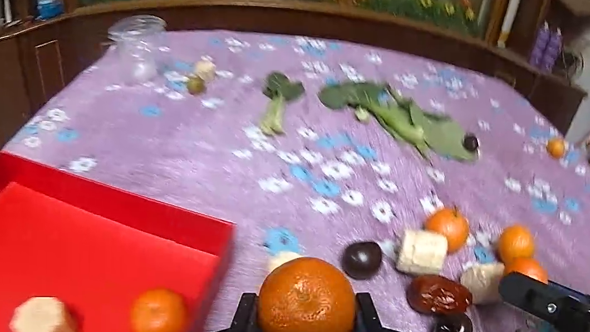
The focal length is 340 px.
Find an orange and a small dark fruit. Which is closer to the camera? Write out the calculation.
Orange: pixel (306, 299), depth ≈ 10.4 cm
Small dark fruit: pixel (362, 259), depth ≈ 22.0 cm
Comparison: 10.4 < 22.0
Answer: orange
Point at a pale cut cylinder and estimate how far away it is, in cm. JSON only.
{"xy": [43, 322], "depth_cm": 13.6}
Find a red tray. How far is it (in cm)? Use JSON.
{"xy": [30, 229], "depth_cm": 20.0}
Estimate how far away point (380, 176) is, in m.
0.318
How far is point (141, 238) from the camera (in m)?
0.220
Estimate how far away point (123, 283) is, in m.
0.192
